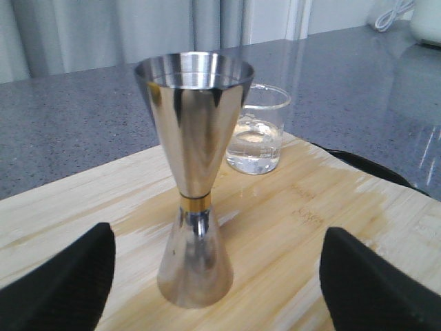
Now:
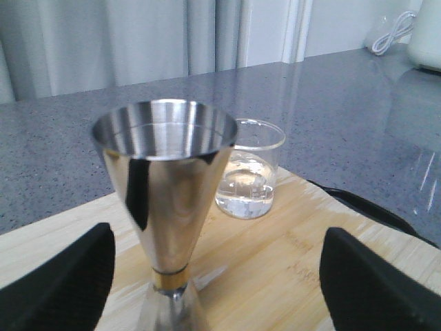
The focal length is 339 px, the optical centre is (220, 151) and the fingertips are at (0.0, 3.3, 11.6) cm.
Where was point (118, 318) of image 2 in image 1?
[146, 251]
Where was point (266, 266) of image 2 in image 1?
[274, 210]
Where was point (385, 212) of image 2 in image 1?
[383, 169]
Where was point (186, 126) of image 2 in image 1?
[208, 75]
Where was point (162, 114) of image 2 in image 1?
[189, 65]
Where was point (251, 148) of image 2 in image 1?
[260, 107]
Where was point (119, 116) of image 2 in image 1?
[157, 63]
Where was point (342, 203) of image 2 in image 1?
[343, 161]
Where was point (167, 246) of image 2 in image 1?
[195, 170]
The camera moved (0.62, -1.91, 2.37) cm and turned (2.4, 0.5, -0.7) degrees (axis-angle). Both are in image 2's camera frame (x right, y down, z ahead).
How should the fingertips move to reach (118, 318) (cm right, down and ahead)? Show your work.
In image 1: (146, 251)
Lens distortion: small
Corrected for the turn = (146, 251) rotated by (-2.4, -0.5, 0.7) degrees = (141, 266)
Parallax in y = 266 - 318 = -52 px
Pixels from centre = 266 - 151 = 115 px
Depth = (focal length × move down - pixels from centre × move ahead) / parallax = (339 × (-1.91) - 115 × 2.37) / (-52) = (-647.49 - 272.55) / (-52) = -920.04 / (-52) = 17.7 cm
Right of the camera = (x - centre x) × depth / focal length = (118 - 220) × 17.7 / 339 = -5.3 cm
Down from the camera = (y - centre y) × depth / focal length = (318 - 151) × 17.7 / 339 = 8.7 cm
Offset = (right, down, depth) - fingertips = (-5.3, 8.7, 17.7) - (0.0, 3.3, 11.6) = (-5.3, 5.4, 6.1) cm
Would the fingertips close on that exact spot? no
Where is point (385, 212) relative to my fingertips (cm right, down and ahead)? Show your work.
In image 1: (383, 169)
Lens distortion: small
Corrected for the turn = (383, 169) rotated by (-2.4, -0.5, 0.7) degrees = (380, 185)
Parallax in y = 185 - 212 = -27 px
Pixels from centre = 185 - 151 = 34 px
Depth = (focal length × move down - pixels from centre × move ahead) / parallax = (339 × (-1.91) - 34 × 2.37) / (-27) = (-647.49 - 80.58) / (-27) = -728.07 / (-27) = 27.0 cm
Right of the camera ≈ 13.0 cm
Down from the camera ≈ 4.8 cm
Offset = (right, down, depth) - fingertips = (13.0, 4.8, 27.0) - (0.0, 3.3, 11.6) = (13.0, 1.5, 15.4) cm
Would the fingertips close on that exact spot? no
